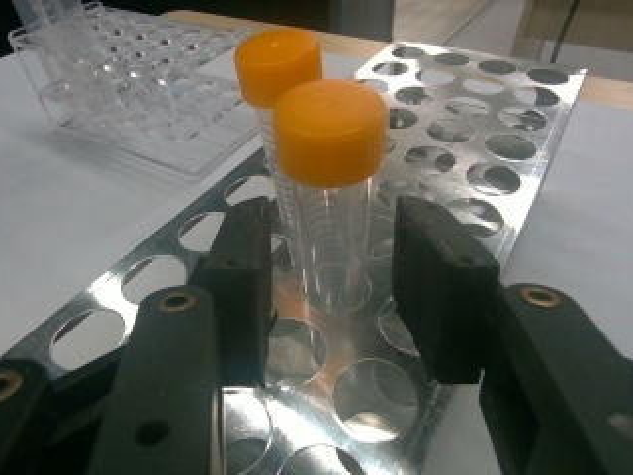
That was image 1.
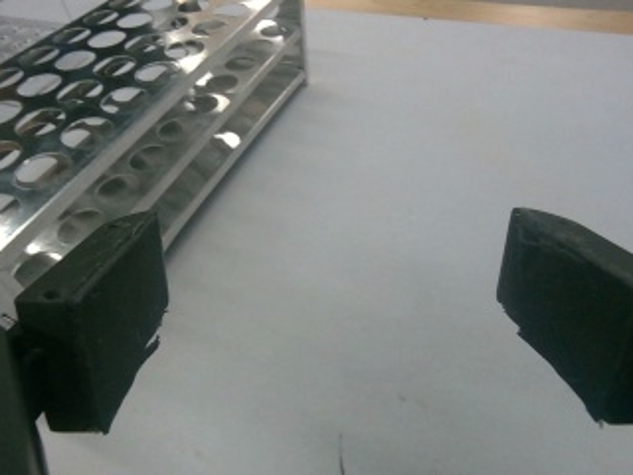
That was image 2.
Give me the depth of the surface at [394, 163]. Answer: about 25.5 cm
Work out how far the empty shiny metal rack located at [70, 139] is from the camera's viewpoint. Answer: about 15.9 cm
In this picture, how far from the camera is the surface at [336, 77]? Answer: about 32.2 cm
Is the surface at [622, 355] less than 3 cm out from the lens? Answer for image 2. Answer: nope
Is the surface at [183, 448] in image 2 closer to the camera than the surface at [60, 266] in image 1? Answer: yep
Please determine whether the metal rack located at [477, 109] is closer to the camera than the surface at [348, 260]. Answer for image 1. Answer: nope
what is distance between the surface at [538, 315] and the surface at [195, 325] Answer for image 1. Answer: about 5.4 cm
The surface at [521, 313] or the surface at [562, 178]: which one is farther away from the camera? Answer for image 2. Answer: the surface at [562, 178]
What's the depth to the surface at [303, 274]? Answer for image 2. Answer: about 20.5 cm
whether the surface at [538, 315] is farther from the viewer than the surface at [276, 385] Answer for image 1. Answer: nope
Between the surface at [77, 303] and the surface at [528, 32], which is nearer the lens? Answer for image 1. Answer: the surface at [77, 303]
